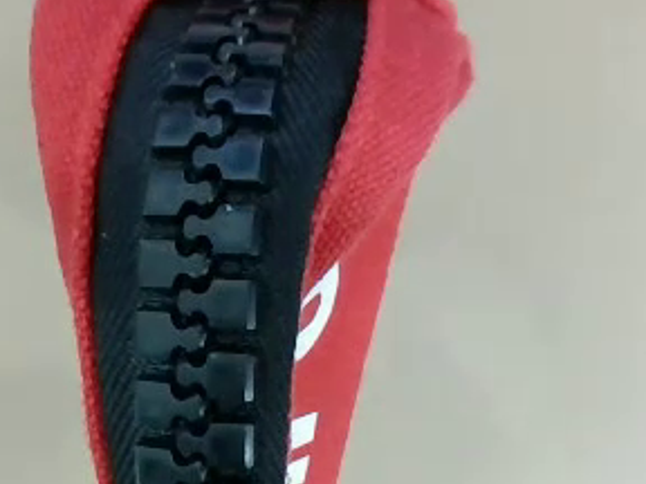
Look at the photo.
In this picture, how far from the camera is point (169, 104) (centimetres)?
The camera is 8.2 centimetres from point (169, 104).

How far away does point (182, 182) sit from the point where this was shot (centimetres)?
Maybe 7.9 centimetres.

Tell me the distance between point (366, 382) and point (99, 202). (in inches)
About 10.4 inches apart.

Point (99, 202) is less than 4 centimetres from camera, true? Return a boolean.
False

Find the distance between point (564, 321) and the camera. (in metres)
Close to 0.349 metres.

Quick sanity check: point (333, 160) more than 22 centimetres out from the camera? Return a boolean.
False

